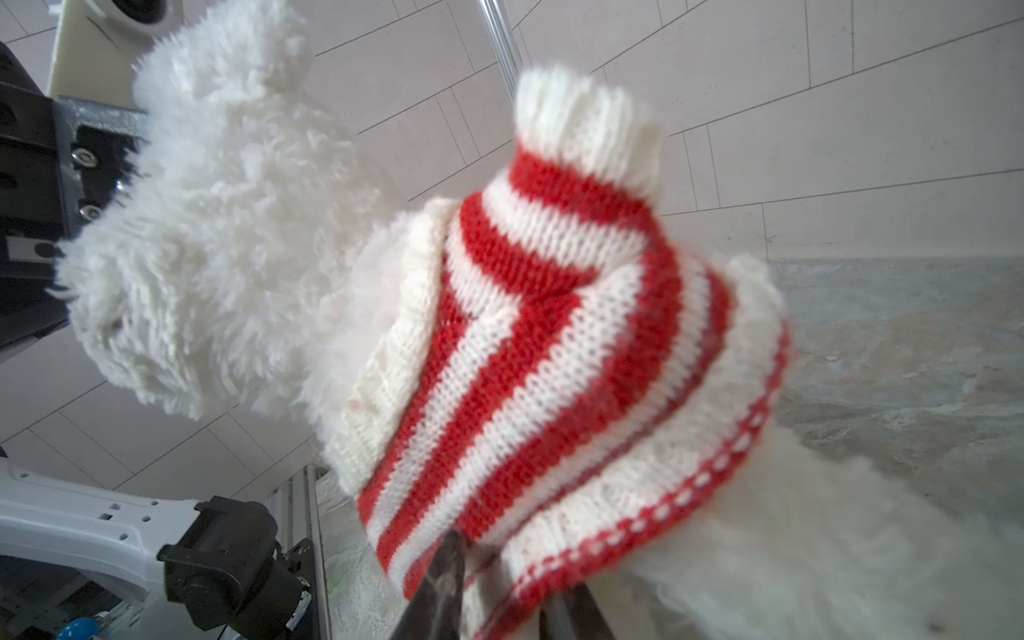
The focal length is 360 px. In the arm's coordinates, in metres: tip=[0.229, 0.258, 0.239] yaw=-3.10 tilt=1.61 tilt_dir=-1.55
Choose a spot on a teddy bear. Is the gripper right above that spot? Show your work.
Teddy bear: pixel (531, 369)
Spot straight below the gripper: (488, 551)
Gap right in the image ≈ 0.029 m
Gap up in the image ≈ -0.005 m, after correcting for the viewing angle (in raw pixels, the point is above the landing spot)
Image right, in the arm's axes = (cos(yaw), sin(yaw)) = (cos(-3.10), sin(-3.10)) = (-0.999, -0.042)
Image up, in the arm's axes = (-sin(yaw), cos(yaw)) = (0.042, -0.999)
Move = gap right × image right + gap up × image up = 0.029 × (-0.999, -0.042) + (-0.005) × (0.042, -0.999) = (-0.029, 0.004) m
Goal = tip + move = (0.229, 0.258) + (-0.029, 0.004) = (0.200, 0.262) m
Distance to move = √((-0.029)² + 0.004²) = 0.029 m
Lined up (within 0.02 m)? 0.029 ≥ 0.02, so no
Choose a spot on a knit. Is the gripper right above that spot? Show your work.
Knit: pixel (599, 354)
Spot straight below the gripper: (488, 551)
Gap right in the image ≈ 0.042 m
Gap up in the image ≈ -0.010 m, after correcting for the viewing angle (in raw pixels, the point is above the landing spot)
Image right, in the arm's axes = (cos(yaw), sin(yaw)) = (cos(-3.10), sin(-3.10)) = (-0.999, -0.042)
Image up, in the arm's axes = (-sin(yaw), cos(yaw)) = (0.042, -0.999)
Move = gap right × image right + gap up × image up = 0.042 × (-0.999, -0.042) + (-0.010) × (0.042, -0.999) = (-0.042, 0.008) m
Goal = tip + move = (0.229, 0.258) + (-0.042, 0.008) = (0.187, 0.266) m
Distance to move = √((-0.042)² + 0.008²) = 0.043 m
Lined up (within 0.02 m)? 0.043 ≥ 0.02, so no
